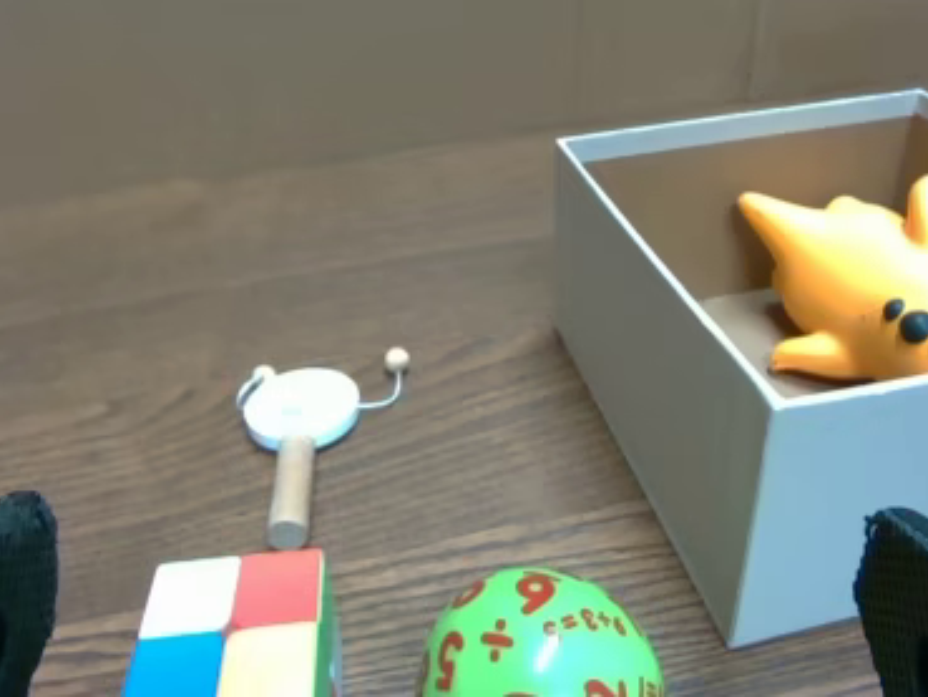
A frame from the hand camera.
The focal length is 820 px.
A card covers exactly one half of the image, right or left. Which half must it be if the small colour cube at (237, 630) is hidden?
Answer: left
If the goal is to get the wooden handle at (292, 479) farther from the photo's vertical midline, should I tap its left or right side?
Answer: right
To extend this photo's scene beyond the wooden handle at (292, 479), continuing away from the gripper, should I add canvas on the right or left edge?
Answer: left
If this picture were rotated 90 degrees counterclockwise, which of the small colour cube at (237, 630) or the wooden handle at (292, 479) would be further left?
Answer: the wooden handle
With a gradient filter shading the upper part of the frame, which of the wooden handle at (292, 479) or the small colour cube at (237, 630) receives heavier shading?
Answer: the wooden handle
